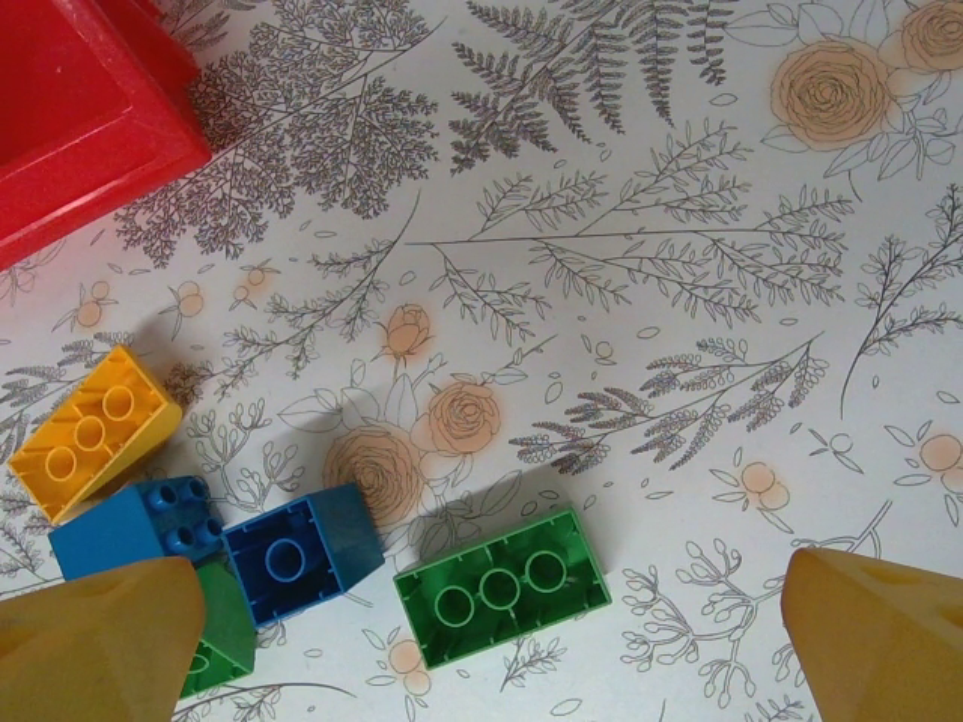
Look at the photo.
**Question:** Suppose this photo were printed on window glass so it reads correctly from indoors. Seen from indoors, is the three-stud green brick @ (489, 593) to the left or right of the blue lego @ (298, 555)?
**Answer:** right

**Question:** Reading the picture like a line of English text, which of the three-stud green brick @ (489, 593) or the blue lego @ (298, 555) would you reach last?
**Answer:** the three-stud green brick

